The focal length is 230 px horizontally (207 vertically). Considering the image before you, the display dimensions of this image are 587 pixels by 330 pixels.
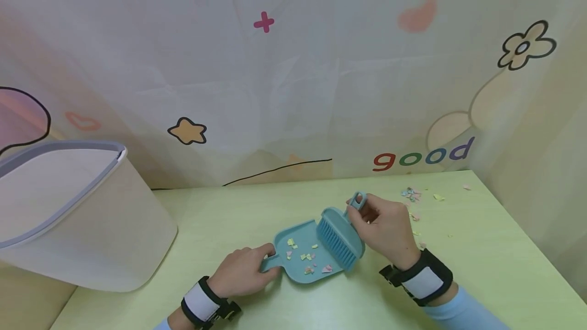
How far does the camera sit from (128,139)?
0.555 m

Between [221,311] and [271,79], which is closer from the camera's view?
[221,311]

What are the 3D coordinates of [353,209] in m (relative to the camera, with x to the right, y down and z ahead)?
(0.111, 0.084, 0.403)

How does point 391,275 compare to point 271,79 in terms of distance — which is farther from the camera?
point 271,79

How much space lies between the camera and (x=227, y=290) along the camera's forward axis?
0.391 metres

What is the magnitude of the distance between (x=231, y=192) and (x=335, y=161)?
1.042ft

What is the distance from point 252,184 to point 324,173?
0.719 feet

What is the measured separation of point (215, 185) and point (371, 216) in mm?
483

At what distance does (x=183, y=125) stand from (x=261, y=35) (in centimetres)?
27.5

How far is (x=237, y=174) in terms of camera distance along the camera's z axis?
26.32 inches

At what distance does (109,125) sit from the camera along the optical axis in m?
0.536

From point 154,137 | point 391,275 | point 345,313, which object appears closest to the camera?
point 391,275

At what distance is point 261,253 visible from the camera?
1.522ft

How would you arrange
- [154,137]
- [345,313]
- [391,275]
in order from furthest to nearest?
1. [154,137]
2. [345,313]
3. [391,275]

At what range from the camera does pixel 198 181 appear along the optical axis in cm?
69.2

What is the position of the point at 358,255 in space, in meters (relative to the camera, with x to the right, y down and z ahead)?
(0.125, 0.181, 0.423)

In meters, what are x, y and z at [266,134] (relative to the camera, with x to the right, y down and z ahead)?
(-0.056, -0.083, 0.563)

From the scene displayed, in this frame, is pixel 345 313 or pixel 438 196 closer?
pixel 345 313

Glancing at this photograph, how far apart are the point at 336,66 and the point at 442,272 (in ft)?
1.386

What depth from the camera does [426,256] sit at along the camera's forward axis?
35.3 cm

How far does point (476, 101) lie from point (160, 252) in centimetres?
81.7

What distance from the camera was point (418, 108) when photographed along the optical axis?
525 millimetres

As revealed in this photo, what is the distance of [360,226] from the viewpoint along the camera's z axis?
1.241 feet
